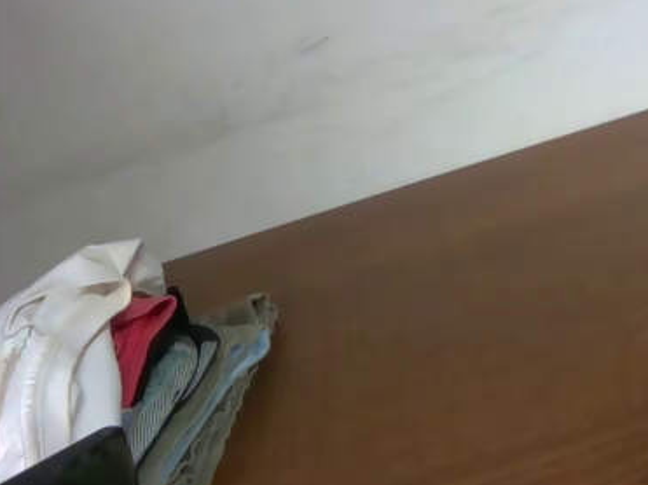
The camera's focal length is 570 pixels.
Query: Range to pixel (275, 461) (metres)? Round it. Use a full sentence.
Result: Relative to the camera, pixel (275, 461) sits at a depth of 0.35 metres.
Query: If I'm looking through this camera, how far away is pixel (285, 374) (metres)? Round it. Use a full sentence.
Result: Seen from the camera, pixel (285, 374) lies at a depth of 0.42 metres.
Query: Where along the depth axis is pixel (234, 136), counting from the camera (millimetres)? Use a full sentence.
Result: The distance between the lens and pixel (234, 136) is 611 millimetres.
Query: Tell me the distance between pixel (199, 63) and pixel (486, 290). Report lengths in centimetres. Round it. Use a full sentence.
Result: A string stretched from pixel (199, 63) to pixel (486, 290) would measure 36 centimetres.
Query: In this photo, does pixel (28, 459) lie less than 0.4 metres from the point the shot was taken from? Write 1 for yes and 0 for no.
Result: 1
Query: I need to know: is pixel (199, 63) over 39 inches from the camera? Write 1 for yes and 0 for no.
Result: 0
